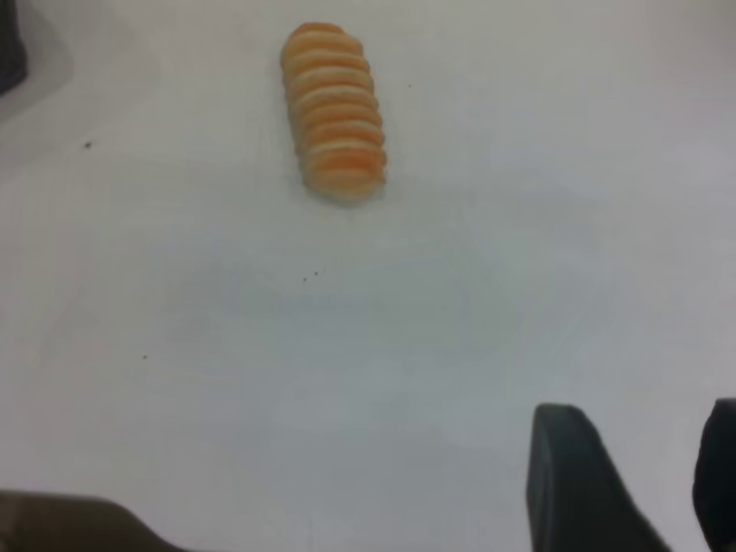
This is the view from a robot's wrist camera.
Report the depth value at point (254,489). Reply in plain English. Seen from the camera, point (254,489) lies at a depth of 41.2 cm.
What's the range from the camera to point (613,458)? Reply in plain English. The range from the camera to point (613,458) is 42.9 cm.
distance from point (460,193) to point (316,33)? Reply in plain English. The estimated distance from point (316,33) to point (460,193) is 15.8 cm.
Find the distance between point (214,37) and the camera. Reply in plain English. Looking through the camera, point (214,37) is about 56.3 cm away.
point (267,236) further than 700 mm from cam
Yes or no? no
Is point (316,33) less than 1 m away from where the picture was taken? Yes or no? yes
